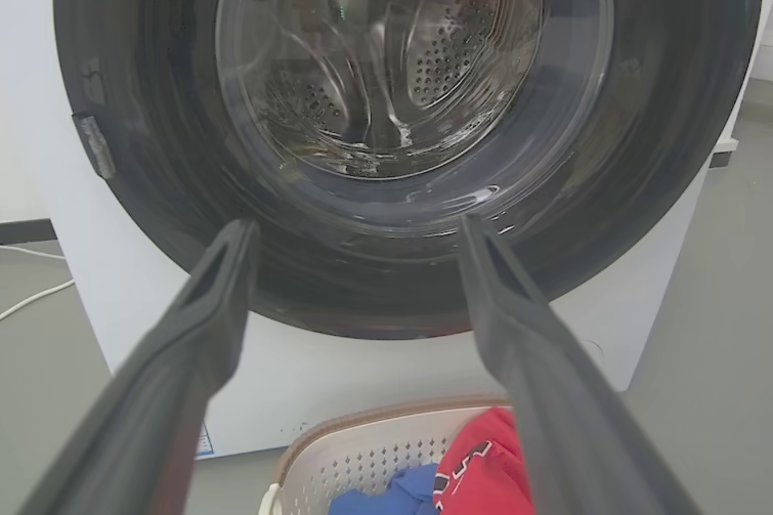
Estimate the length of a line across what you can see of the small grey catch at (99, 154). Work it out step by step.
True span ≈ 4.6 cm
Edges: (83, 115), (109, 179)
Apparent span = sqrt((109 - 83)^2 + (179 - 115)^2) = 69 px
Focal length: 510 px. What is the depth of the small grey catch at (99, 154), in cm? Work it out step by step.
Distance from the camera = focal length * true span / apparent span = 510 * 4.6 / 69 = 34.0 cm
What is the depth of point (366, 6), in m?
0.400
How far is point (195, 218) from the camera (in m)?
0.394
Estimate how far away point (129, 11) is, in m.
0.322
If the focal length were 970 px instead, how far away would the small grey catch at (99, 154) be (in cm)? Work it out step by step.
Distance from the camera = focal length * true span / apparent span = 970 * 4.6 / 69 = 64.7 cm
